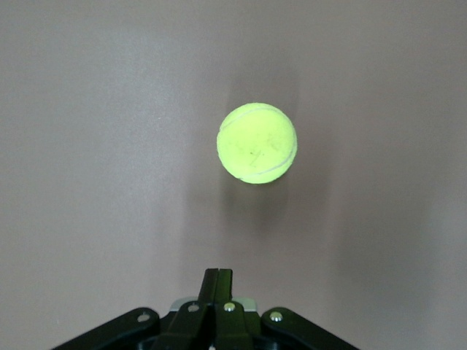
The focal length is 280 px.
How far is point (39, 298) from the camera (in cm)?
25.4
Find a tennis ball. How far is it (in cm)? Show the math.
Location: (257, 136)
Endpoints: (256, 103), (256, 183)
Apparent span = 183 - 103 = 80 px
Physical span ≈ 6.3 cm
Depth = focal length * physical span / apparent span = 280 * 6.3 / 80 = 22.1 cm
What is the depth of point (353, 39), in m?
0.264
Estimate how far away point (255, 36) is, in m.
0.254
